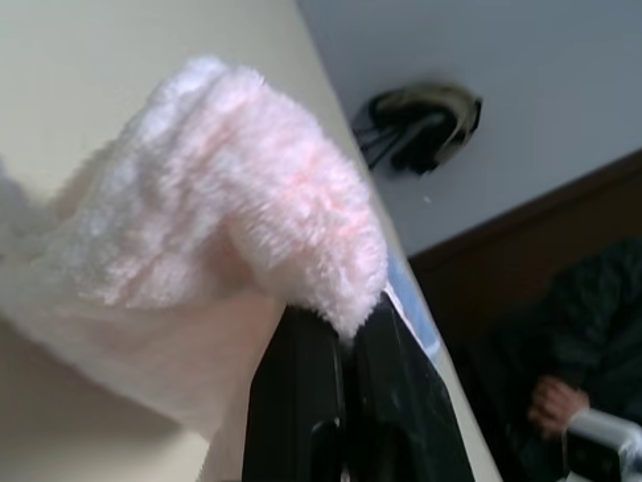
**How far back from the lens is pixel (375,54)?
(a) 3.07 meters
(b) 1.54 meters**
(b)

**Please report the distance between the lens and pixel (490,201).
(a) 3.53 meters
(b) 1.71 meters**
(b)

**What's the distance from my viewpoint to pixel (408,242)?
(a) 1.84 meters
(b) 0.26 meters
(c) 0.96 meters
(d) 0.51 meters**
(a)

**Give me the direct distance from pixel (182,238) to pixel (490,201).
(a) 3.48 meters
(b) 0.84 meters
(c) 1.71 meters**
(c)

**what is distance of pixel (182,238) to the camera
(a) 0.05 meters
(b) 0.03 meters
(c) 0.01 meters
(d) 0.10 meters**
(d)

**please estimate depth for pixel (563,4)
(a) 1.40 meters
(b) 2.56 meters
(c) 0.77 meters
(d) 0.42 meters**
(a)

